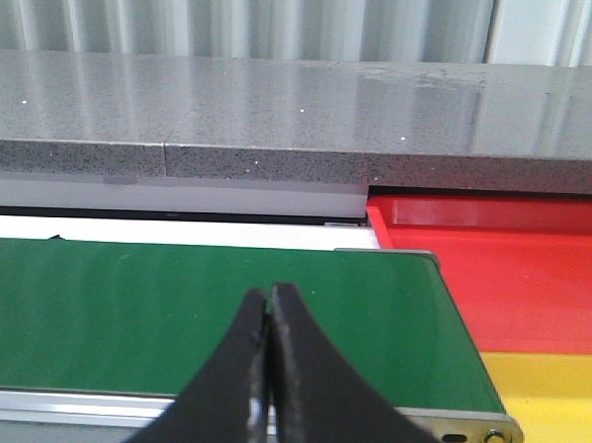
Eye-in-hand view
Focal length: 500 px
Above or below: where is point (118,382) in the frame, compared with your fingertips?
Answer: In the frame, point (118,382) is below the fingertips.
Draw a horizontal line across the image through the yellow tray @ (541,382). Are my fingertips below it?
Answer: No.
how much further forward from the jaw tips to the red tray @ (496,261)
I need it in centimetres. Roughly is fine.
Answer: 35 centimetres more.
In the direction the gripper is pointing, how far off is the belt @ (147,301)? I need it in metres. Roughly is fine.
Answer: The belt @ (147,301) is 0.18 metres ahead.
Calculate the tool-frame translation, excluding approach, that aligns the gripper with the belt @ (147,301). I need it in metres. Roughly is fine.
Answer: The gripper should go 0.08 metres to the left and 0.11 metres down.
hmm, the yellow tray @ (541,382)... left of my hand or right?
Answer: Confirmed: right.
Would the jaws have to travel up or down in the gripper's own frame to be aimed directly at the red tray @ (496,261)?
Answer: It's down in the gripper's frame.
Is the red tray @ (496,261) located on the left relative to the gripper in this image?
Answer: no
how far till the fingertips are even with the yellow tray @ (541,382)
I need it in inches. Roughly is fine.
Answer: Around 7 inches to go.
